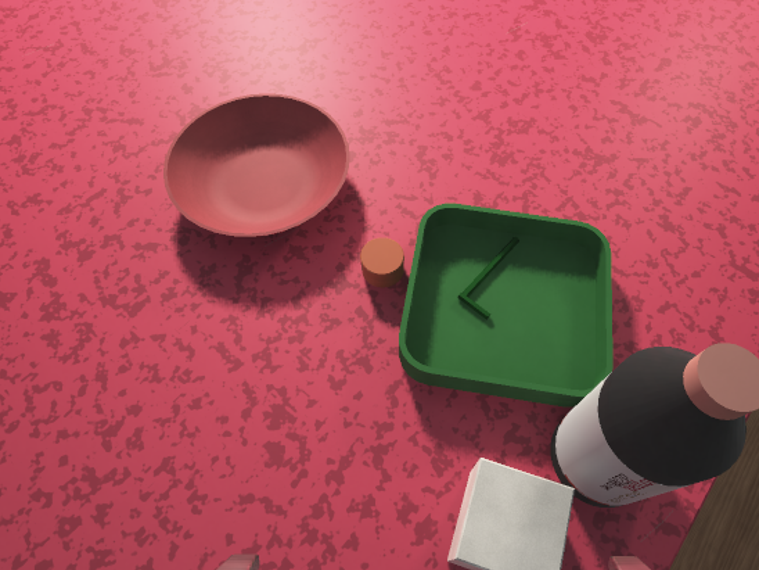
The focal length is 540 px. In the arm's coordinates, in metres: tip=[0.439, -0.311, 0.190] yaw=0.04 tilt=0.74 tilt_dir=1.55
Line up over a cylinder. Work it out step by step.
Cylinder: pixel (382, 262)
Going straight down, the gripper lands at: (413, 567)
Gap right in the image ≈ -0.026 m
Gap up in the image ≈ 0.210 m
Image right, in the arm's axes = (cos(yaw), sin(yaw)) = (cos(0.04), sin(0.04)) = (0.999, 0.040)
Image up, in the arm's axes = (-sin(yaw), cos(yaw)) = (-0.040, 0.999)
Move = gap right · image right + gap up · image up = -0.026 · (0.999, 0.040) + 0.210 · (-0.040, 0.999) = (-0.034, 0.209) m
New position = tip + move = (0.439, -0.311) + (-0.034, 0.209) = (0.405, -0.102) m
Length of the move = √((-0.034)² + 0.209²) = 0.212 m
Lined up before the move (within 0.02 m)? 0.212 ≥ 0.02, so no
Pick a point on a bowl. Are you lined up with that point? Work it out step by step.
Bowl: pixel (256, 165)
Going straight down, the gripper lands at: (413, 567)
Gap right in the image ≈ -0.143 m
Gap up in the image ≈ 0.319 m
Image right, in the arm's axes = (cos(yaw), sin(yaw)) = (cos(0.04), sin(0.04)) = (0.999, 0.040)
Image up, in the arm's axes = (-sin(yaw), cos(yaw)) = (-0.040, 0.999)
Move = gap right · image right + gap up · image up = -0.143 · (0.999, 0.040) + 0.319 · (-0.040, 0.999) = (-0.156, 0.313) m
New position = tip + move = (0.439, -0.311) + (-0.156, 0.313) = (0.283, 0.002) m
Length of the move = √((-0.156)² + 0.313²) = 0.350 m
Lined up (within 0.02 m)? 0.350 ≥ 0.02, so no
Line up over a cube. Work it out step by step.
Cube: pixel (513, 527)
Going straight down, the gripper lands at: (413, 567)
Gap right in the image ≈ 0.055 m
Gap up in the image ≈ 0.020 m
Image right, in the arm's axes = (cos(yaw), sin(yaw)) = (cos(0.04), sin(0.04)) = (0.999, 0.040)
Image up, in the arm's axes = (-sin(yaw), cos(yaw)) = (-0.040, 0.999)
Move = gap right · image right + gap up · image up = 0.055 · (0.999, 0.040) + 0.020 · (-0.040, 0.999) = (0.054, 0.022) m
New position = tip + move = (0.439, -0.311) + (0.054, 0.022) = (0.493, -0.289) m
Length of the move = √(0.054² + 0.022²) = 0.058 m
Lined up before the move (within 0.02 m)? 0.058 ≥ 0.02, so no
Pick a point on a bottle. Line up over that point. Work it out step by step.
Bottle: pixel (659, 423)
Going straight down, the gripper lands at: (413, 567)
Gap right in the image ≈ 0.110 m
Gap up in the image ≈ 0.059 m
Image right, in the arm's axes = (cos(yaw), sin(yaw)) = (cos(0.04), sin(0.04)) = (0.999, 0.040)
Image up, in the arm's axes = (-sin(yaw), cos(yaw)) = (-0.040, 0.999)
Move = gap right · image right + gap up · image up = 0.110 · (0.999, 0.040) + 0.059 · (-0.040, 0.999) = (0.108, 0.063) m
New position = tip + move = (0.439, -0.311) + (0.108, 0.063) = (0.547, -0.248) m
Length of the move = √(0.108² + 0.063²) = 0.125 m
Lined up before the move (within 0.02 m)? 0.125 ≥ 0.02, so no
